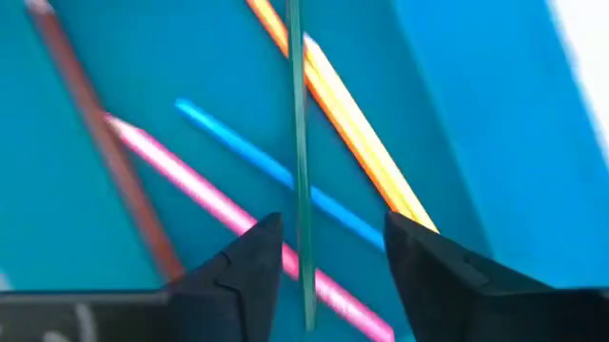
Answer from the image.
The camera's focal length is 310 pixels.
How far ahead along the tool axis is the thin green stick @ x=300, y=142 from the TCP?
The axial distance from the jaws to the thin green stick @ x=300, y=142 is 4.4 centimeters.

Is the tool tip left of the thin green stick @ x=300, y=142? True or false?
false

